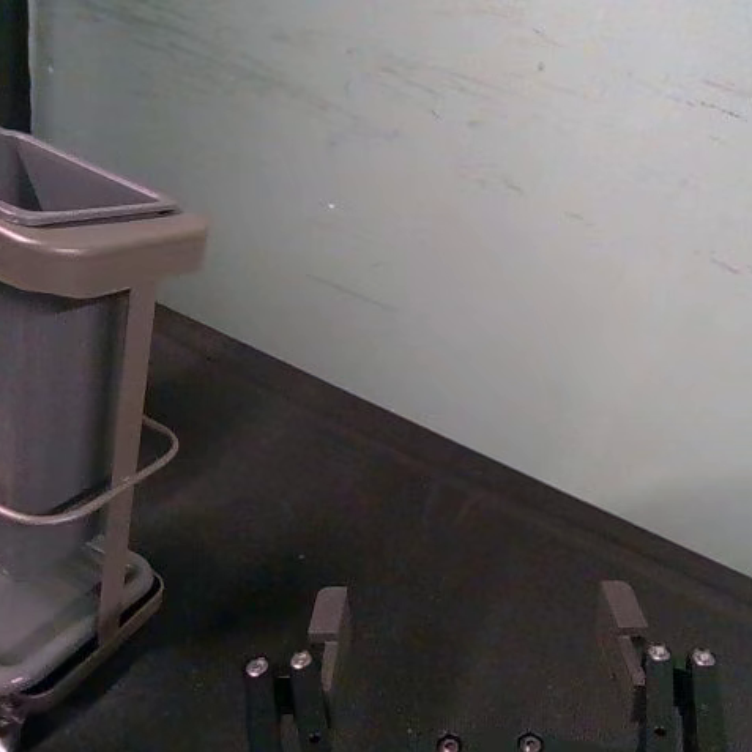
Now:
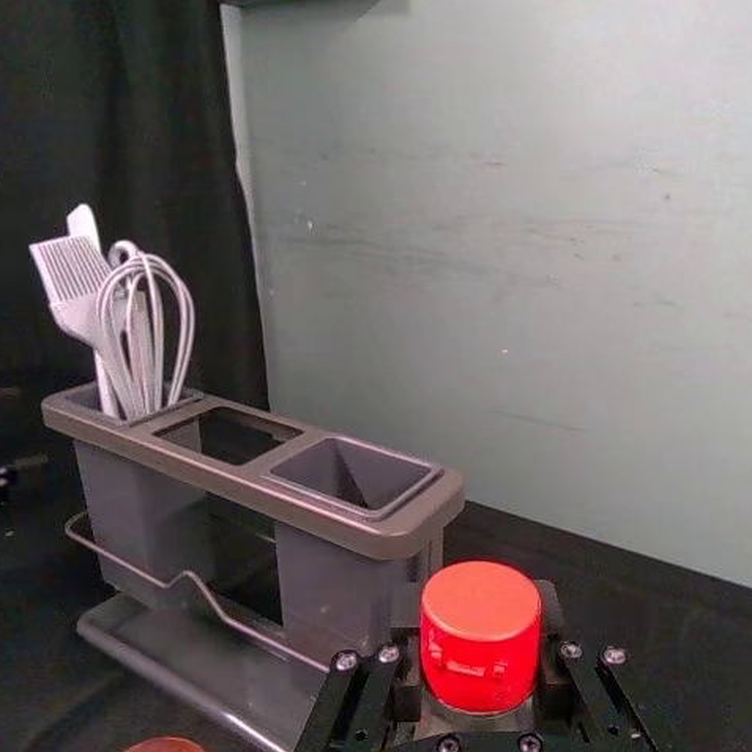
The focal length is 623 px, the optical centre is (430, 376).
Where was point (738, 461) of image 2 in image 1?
[544, 369]
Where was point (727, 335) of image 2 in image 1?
[565, 236]
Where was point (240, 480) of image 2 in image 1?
out of view
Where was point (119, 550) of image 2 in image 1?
out of view
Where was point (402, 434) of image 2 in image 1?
[196, 283]
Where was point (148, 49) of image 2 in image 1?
out of view
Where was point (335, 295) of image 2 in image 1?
[137, 94]
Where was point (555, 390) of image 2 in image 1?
[378, 262]
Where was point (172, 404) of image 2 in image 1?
out of view
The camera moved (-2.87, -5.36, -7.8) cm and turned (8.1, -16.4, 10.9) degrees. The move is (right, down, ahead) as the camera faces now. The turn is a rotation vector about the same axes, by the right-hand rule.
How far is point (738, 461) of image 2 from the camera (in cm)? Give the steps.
Match in image 1: (544, 369)
Lens distortion: small
With the camera's turn undone = (544, 369) rotated by (-8.1, 16.4, -10.9) degrees = (750, 419)
Parallax in y = 419 - 461 = -42 px
Pixels from centre = 419 - 376 = 43 px
Depth = (focal length * move down - pixels from centre * move ahead) / parallax = (623 * (-5.36) - 43 * (-7.8)) / (-42) = (-3339.28 - (-335.4)) / (-42) = -3003.88 / (-42) = 71.5 cm
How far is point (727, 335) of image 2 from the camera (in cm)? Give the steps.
Match in image 1: (565, 236)
Lens distortion: small
With the camera's turn undone = (565, 236) rotated by (-8.1, 16.4, -10.9) degrees = (738, 274)
Parallax in y = 274 - 335 = -61 px
Pixels from centre = 274 - 376 = -102 px
Depth = (focal length * move down - pixels from centre * move ahead) / parallax = (623 * (-5.36) - (-102) * (-7.8)) / (-61) = (-3339.28 - 795.6) / (-61) = -4134.88 / (-61) = 67.8 cm
